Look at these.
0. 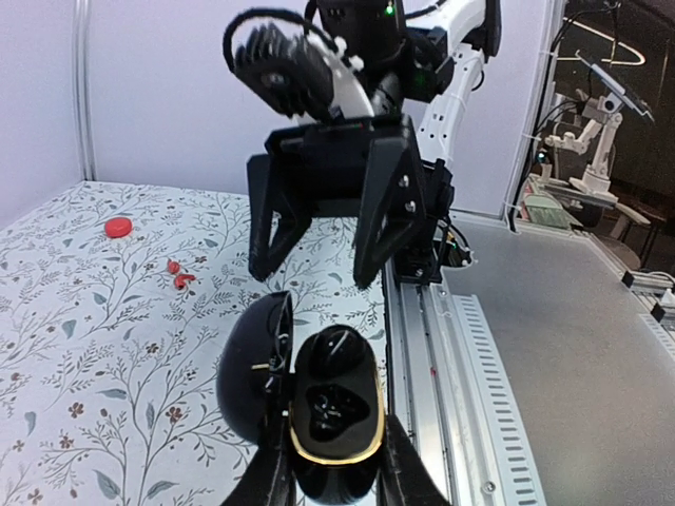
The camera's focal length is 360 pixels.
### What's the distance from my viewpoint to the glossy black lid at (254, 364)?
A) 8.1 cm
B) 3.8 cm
A

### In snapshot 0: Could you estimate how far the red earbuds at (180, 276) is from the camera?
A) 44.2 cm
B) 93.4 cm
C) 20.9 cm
A

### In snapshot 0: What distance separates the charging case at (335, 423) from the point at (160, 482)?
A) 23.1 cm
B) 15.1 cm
A

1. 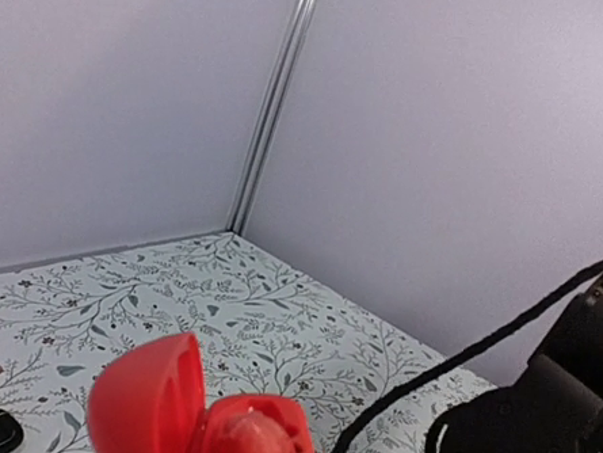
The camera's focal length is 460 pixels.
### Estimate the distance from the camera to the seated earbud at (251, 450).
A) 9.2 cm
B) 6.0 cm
B

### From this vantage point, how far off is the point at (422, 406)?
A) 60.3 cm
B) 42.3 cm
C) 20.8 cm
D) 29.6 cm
A

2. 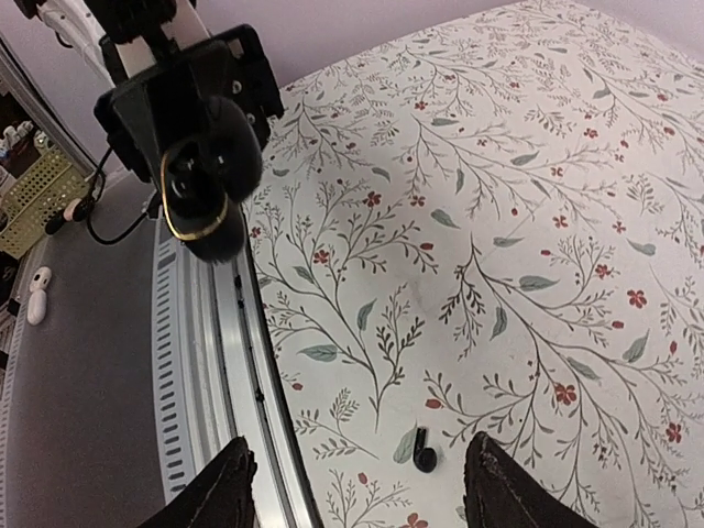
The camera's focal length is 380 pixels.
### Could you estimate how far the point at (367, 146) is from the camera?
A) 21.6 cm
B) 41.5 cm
B

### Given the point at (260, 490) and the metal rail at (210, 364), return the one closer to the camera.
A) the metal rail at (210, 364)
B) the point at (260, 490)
B

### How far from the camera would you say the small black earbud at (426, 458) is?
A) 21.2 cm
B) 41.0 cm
A

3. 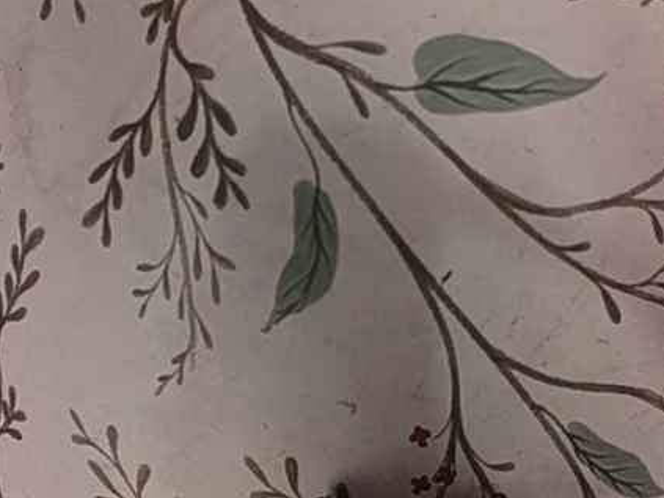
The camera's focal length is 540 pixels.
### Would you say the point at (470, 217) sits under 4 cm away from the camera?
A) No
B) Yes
A

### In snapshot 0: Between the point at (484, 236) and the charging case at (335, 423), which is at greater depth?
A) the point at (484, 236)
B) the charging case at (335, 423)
A

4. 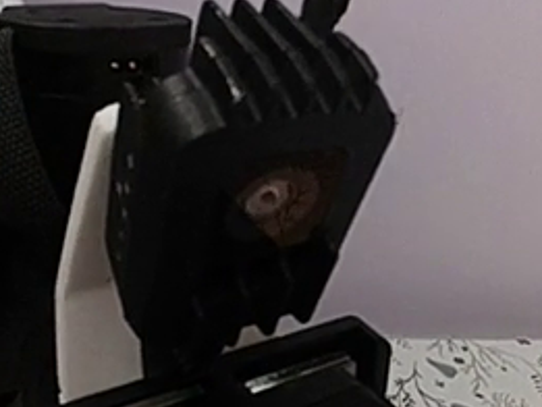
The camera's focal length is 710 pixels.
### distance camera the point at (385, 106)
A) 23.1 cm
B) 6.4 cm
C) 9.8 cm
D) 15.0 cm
C

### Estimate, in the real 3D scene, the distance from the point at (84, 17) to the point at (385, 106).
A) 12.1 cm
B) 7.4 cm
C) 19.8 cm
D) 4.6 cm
A

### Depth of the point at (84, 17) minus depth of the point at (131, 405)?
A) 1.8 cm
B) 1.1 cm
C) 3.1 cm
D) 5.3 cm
D

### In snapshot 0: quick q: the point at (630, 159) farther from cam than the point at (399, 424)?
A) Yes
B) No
A

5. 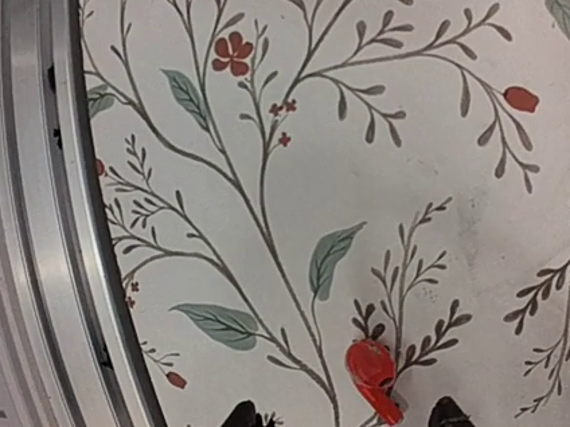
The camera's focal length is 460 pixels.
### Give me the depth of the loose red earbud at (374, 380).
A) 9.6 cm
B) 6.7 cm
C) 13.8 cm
C

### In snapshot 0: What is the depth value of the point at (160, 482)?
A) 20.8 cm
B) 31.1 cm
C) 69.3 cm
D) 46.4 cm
A

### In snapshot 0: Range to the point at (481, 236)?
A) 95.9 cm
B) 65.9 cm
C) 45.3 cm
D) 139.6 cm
B

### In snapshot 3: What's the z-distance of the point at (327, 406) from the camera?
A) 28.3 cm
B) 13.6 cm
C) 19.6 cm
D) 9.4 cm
D

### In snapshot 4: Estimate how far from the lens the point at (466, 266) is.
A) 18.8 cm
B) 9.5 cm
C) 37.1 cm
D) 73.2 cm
D

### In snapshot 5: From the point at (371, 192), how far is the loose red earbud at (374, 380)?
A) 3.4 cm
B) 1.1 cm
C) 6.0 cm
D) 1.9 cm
C

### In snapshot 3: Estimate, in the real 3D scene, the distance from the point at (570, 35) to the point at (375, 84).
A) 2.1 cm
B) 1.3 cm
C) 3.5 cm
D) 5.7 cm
C

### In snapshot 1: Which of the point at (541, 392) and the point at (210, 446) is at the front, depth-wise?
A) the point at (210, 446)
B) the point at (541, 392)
A

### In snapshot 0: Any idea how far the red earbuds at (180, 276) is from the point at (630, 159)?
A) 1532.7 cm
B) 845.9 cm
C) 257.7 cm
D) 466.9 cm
D

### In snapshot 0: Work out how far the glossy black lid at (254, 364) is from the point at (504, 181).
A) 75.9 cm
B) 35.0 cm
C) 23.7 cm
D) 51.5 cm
A

